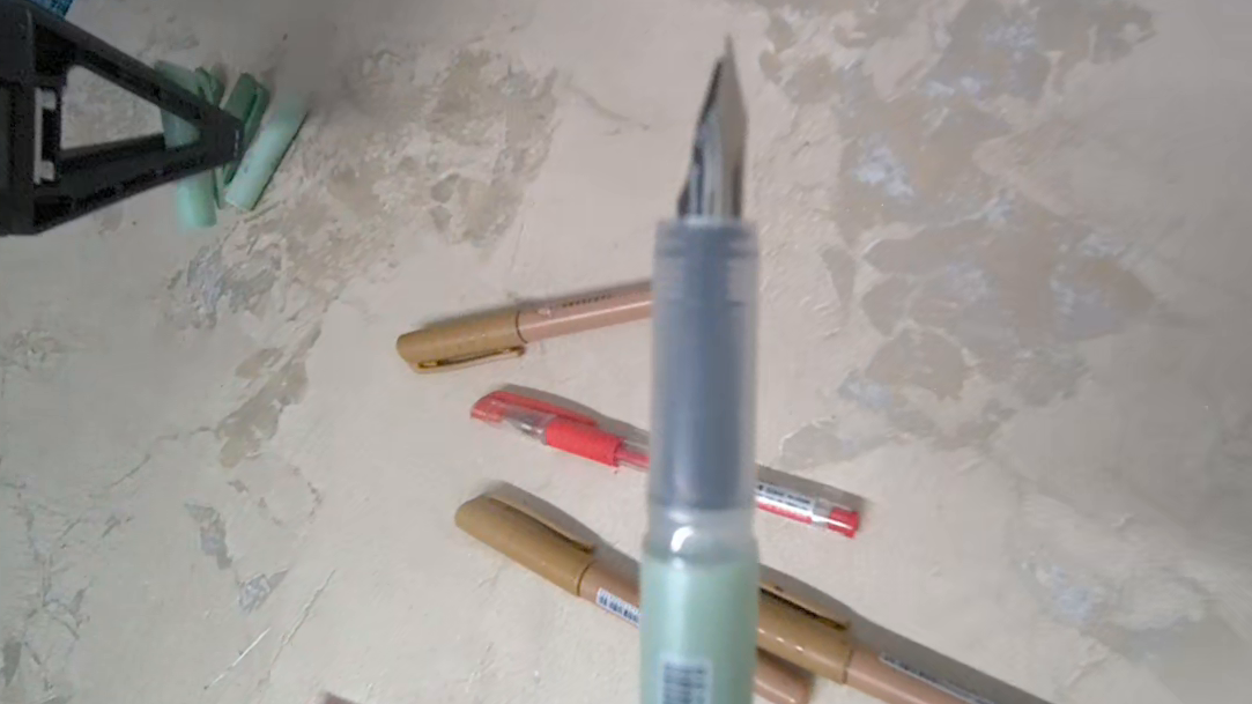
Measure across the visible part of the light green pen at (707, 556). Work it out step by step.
Actual span: about 1.2 cm
Opposite edges: (642, 556), (756, 557)
Span in the image = sqrt((756 - 642)^2 + (557 - 556)^2) = 114 px
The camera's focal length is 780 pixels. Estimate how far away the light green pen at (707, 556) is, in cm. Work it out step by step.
Distance = focal length * actual span / span in the image = 780 * 1.2 / 114 = 8.2 cm
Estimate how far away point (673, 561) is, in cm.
7.7
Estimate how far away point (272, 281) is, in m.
0.373
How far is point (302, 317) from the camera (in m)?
0.358
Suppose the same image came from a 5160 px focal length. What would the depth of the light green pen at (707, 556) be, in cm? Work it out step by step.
Distance = focal length * actual span / span in the image = 5160 * 1.2 / 114 = 54.3 cm
